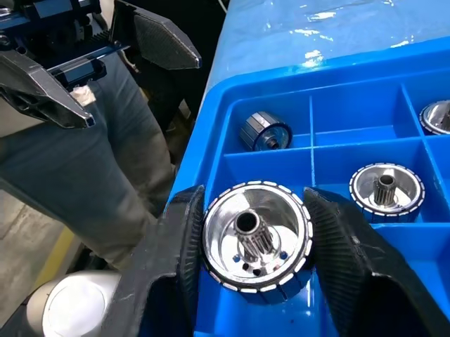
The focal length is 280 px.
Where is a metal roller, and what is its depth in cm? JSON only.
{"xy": [258, 227], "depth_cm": 8.0}
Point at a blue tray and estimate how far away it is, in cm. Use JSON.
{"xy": [350, 110], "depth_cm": 18.6}
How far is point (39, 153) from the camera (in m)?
0.427
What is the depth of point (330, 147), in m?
0.157
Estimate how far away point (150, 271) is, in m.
0.060
